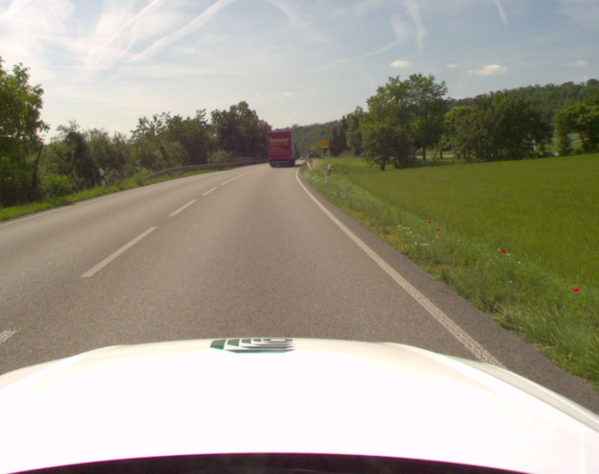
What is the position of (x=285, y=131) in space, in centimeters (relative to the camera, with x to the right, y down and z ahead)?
(-171, -1108, 5322)

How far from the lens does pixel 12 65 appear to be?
1642 cm

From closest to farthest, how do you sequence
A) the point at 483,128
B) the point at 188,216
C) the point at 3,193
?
the point at 188,216 < the point at 3,193 < the point at 483,128

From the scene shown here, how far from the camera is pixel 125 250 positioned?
25.4 feet

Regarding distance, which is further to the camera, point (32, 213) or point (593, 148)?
point (593, 148)

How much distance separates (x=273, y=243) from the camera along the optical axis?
8.43 meters

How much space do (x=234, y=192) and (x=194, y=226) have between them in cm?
877

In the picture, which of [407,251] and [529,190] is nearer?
[407,251]

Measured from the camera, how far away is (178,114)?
62594 millimetres

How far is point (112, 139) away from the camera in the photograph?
34.1 m

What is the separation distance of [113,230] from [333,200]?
7.08 metres

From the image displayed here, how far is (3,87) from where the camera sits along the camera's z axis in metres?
17.9

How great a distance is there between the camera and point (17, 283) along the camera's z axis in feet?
19.3

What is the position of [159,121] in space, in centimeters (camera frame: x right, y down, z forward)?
(-1649, -1308, 5601)

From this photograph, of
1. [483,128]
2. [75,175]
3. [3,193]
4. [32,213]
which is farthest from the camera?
[483,128]

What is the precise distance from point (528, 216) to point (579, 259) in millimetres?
5952

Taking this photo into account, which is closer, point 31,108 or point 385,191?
point 31,108

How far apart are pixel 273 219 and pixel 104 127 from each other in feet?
87.2

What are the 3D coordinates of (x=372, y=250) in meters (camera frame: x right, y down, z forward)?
(1.03, 0.16, 7.88)

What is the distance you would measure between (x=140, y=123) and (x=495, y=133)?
149 feet

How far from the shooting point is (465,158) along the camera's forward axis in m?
69.7

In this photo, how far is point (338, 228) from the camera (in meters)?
10.0

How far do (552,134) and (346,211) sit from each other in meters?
66.0
